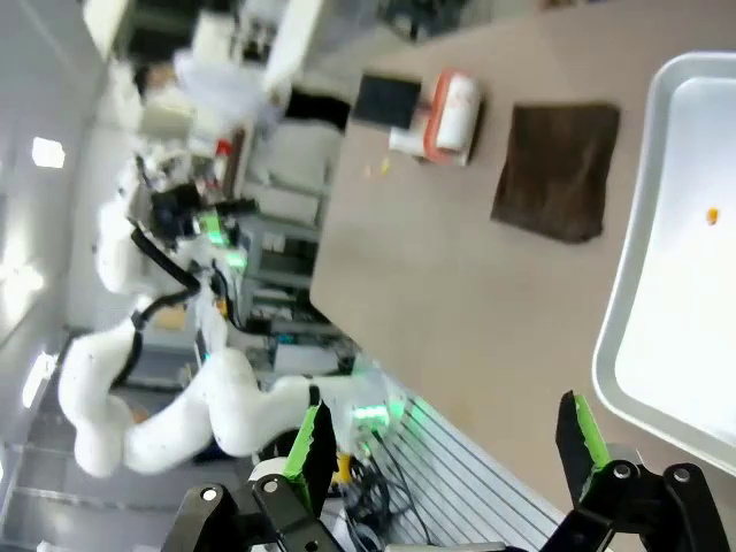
**Question:** Give me the depth of the tray @ (667, 358).
**Answer:** 0.31 meters

**Question:** closest to cam between the surface at (589, 459) and the surface at (143, 27)?
**Answer:** the surface at (589, 459)

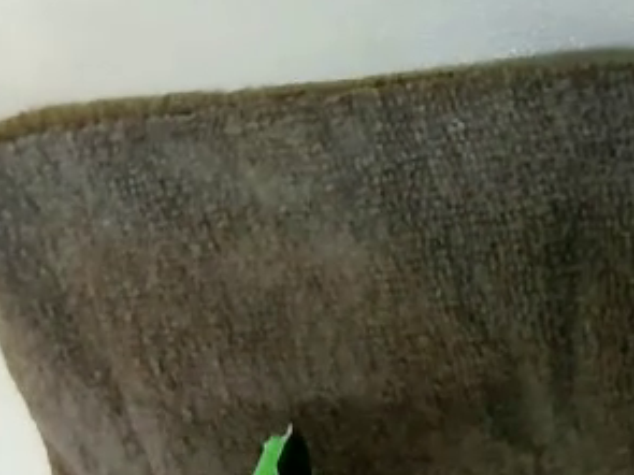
**Question:** Give me the depth of the cloth @ (381, 327).
**Answer:** 0.14 meters

**Question:** closest to cam between the surface at (207, 396) and the surface at (299, 142)?
**Answer:** the surface at (299, 142)

